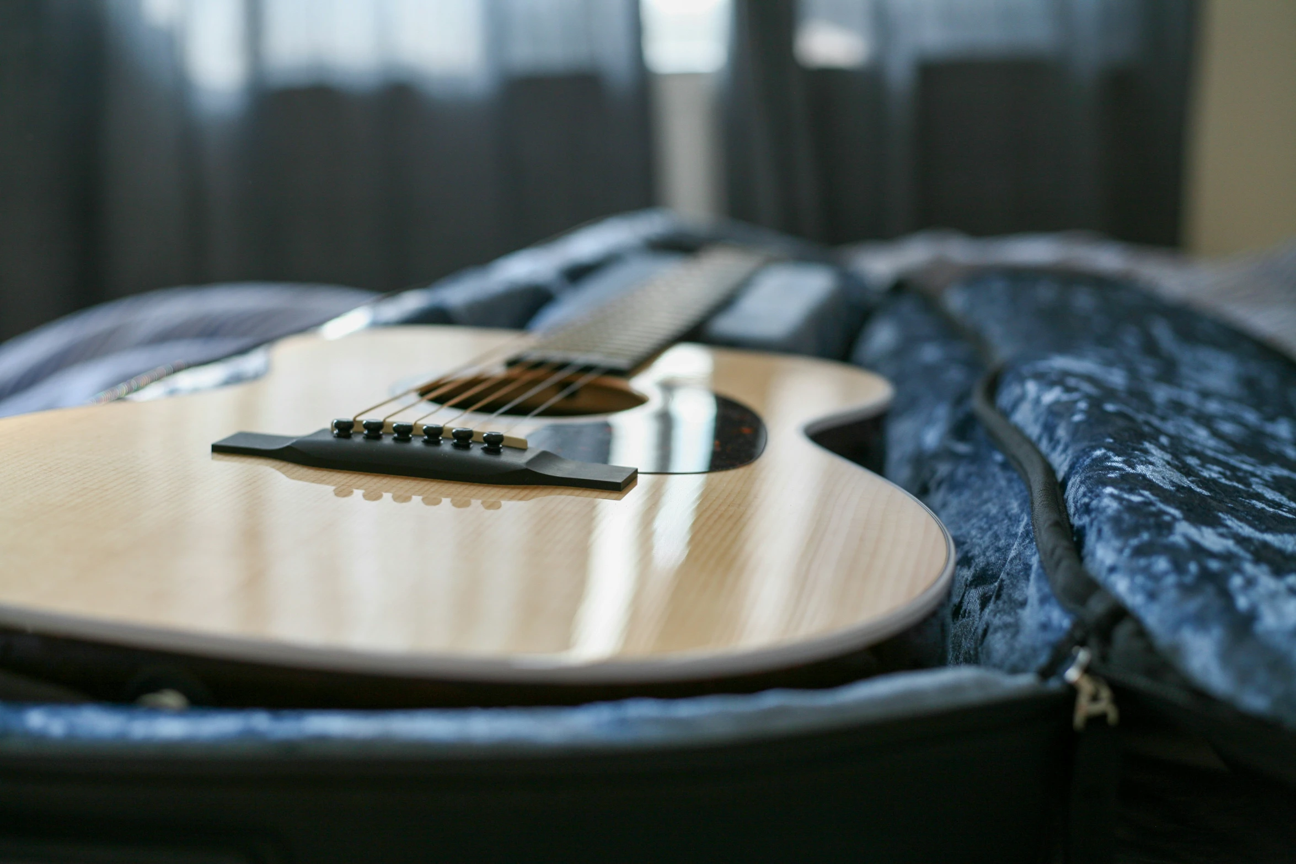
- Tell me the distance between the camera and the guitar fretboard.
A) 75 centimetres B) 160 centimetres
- A
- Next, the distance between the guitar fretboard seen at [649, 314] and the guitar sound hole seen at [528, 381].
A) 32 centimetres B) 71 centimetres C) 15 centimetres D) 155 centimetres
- C
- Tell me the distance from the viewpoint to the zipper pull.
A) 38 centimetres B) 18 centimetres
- A
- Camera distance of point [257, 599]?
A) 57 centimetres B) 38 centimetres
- B
